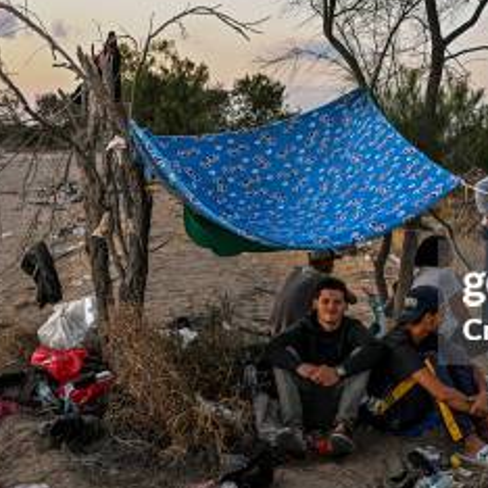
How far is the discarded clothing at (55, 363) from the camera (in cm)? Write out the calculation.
Edges: (29, 362), (86, 364)
True size: about 33.5 cm
Apparent size = sqrt((86 - 29)^2 + (364 - 362)^2) = 57 px
Focal length: about 880 px
Depth = focal length * true size / apparent size = 880 * 33.5 / 57 = 517.2 cm
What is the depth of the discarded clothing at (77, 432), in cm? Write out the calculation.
Edges: (43, 432), (103, 432)
True size: about 30.2 cm
Apparent size = 103 - 43 = 60 px
Depth = focal length * true size / apparent size = 880 * 30.2 / 60 = 442.9 cm
